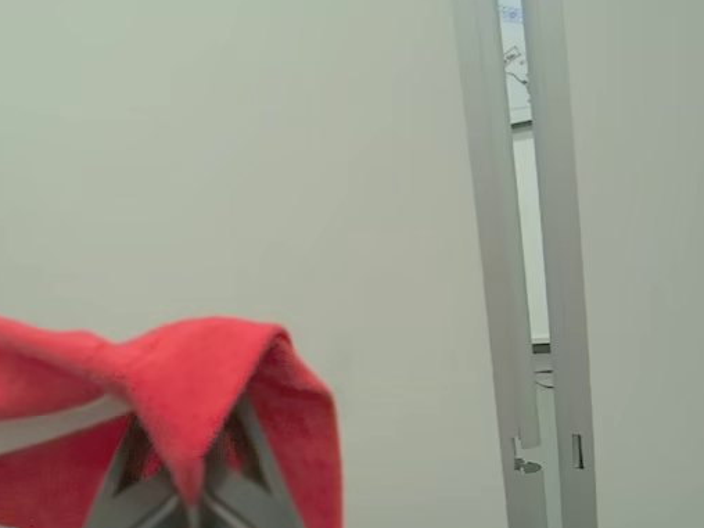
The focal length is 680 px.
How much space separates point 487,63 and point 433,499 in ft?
1.420

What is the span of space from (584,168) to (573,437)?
0.249 meters

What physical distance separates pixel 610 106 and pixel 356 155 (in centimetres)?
21.7

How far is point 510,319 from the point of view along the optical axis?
0.706m

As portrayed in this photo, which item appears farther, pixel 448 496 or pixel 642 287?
pixel 448 496

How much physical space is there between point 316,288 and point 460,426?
20.1 cm

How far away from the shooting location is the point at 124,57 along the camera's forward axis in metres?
0.775

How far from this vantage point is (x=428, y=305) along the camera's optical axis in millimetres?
721

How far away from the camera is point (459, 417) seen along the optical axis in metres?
0.728

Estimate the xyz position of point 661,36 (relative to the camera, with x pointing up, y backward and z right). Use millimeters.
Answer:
(182, -653, 244)

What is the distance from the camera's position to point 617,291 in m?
0.683

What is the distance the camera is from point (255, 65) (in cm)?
73.8

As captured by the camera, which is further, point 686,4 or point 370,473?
point 370,473

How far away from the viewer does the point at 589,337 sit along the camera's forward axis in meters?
0.694

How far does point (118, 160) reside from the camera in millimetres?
791

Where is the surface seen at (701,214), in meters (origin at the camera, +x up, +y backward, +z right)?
(0.038, -0.658, 0.281)

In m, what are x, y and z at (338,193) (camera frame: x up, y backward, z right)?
(0.071, -0.730, -0.015)

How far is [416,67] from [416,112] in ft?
0.136

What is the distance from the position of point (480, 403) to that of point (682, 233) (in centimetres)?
22.6

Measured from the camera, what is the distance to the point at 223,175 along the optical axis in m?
0.760
